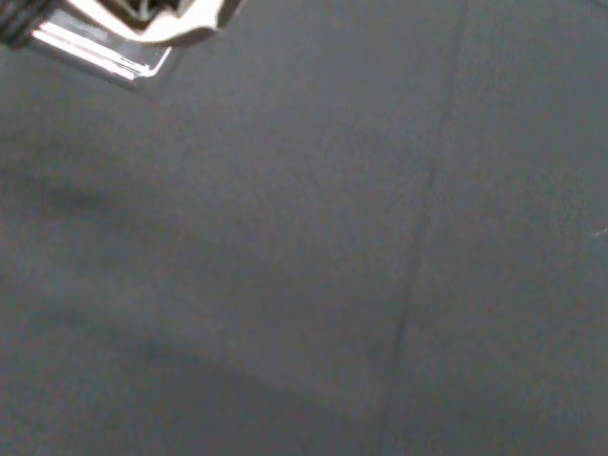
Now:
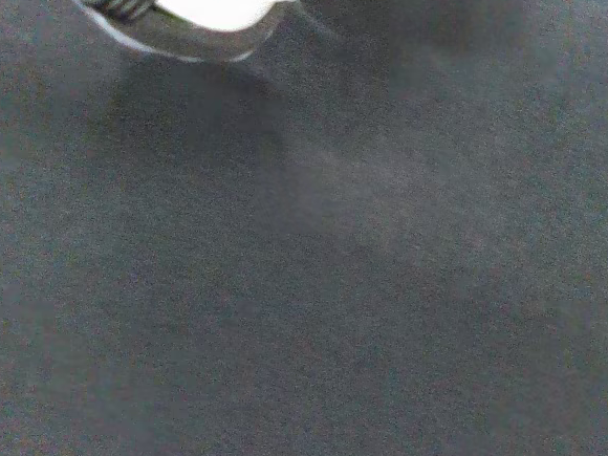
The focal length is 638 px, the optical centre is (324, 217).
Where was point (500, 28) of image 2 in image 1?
[321, 274]
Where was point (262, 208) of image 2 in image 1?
[217, 364]
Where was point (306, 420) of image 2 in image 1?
[235, 450]
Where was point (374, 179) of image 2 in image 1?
[264, 349]
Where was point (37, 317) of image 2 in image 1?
[132, 413]
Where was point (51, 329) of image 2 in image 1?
[137, 418]
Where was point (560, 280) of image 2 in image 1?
[340, 389]
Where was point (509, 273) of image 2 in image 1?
[319, 387]
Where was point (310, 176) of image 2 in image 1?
[237, 349]
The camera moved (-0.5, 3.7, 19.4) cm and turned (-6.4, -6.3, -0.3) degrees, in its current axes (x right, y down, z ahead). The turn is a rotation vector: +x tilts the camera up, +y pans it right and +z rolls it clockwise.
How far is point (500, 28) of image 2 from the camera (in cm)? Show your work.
Same point in image 1: (321, 274)
Lens distortion: small
Without the rotation = (321, 274) rotated by (6.4, 6.3, 0.3) degrees = (391, 203)
Shift in y = 203 - 28 = 175 px
Pixels from centre = 203 - 217 = -14 px
Depth = (focal length × move down - pixels from centre × move ahead) / shift = (638 × 3.7 - (-14) × 19.4) / 175 = (2360.6 - (-271.6)) / 175 = 2632.2 / 175 = 15.0 cm
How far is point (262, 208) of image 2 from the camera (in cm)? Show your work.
Same point in image 1: (217, 364)
Lens distortion: small
Without the rotation = (217, 364) rotated by (6.4, 6.3, 0.3) degrees = (289, 289)
Shift in y = 289 - 208 = 81 px
Pixels from centre = 289 - 217 = 72 px
Depth = (focal length × move down - pixels from centre × move ahead) / shift = (638 × 3.7 - 72 × 19.4) / 81 = (2360.6 - 1396.8) / 81 = 963.8 / 81 = 11.9 cm
